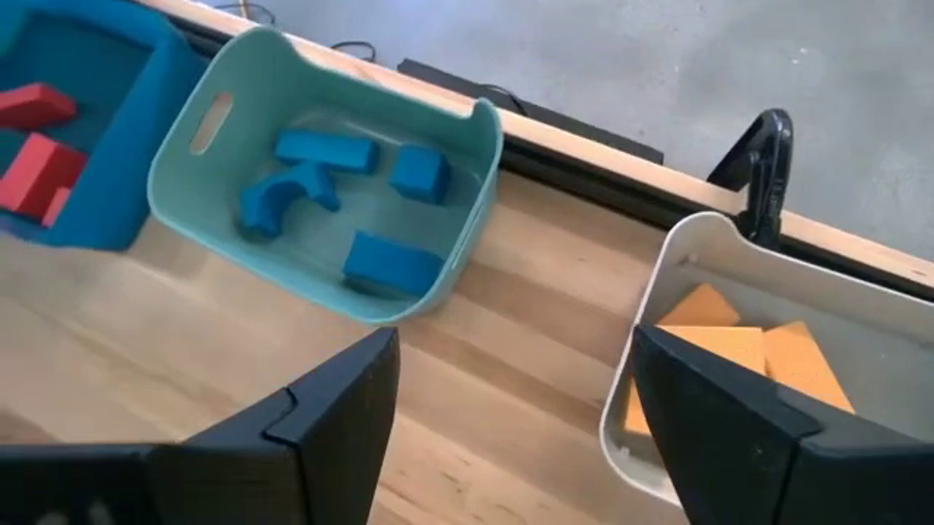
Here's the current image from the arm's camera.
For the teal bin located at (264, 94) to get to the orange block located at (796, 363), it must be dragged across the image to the right.
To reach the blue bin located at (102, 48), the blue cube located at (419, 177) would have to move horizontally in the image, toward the left.
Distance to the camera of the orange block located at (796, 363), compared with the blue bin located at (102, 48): closer.
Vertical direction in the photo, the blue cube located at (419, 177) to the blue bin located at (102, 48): up.
